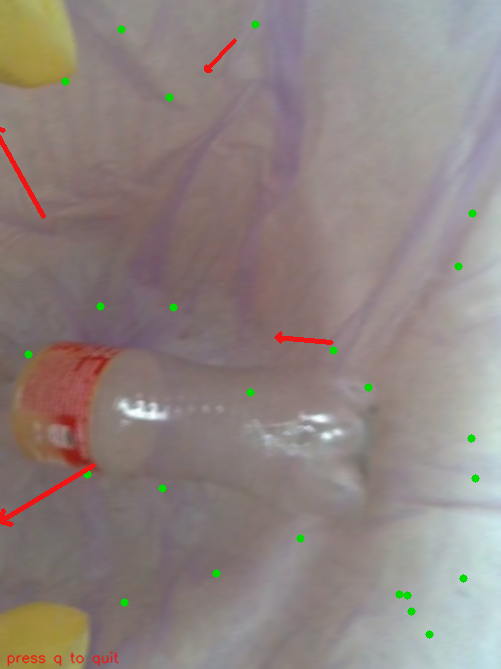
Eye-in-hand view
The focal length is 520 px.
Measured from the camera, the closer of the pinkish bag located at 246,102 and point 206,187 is the pinkish bag located at 246,102.
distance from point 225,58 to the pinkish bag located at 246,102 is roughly 2 cm
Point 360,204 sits 19 cm from the camera.
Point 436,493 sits 19 cm from the camera.
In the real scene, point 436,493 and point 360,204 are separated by 11 cm, point to point.
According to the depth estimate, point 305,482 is 22 cm from the camera.
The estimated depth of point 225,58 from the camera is 18 cm.
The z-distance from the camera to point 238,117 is 21 cm.
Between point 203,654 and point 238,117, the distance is 21 cm.
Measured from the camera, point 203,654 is 20 cm away.
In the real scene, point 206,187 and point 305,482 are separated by 14 cm, point to point.
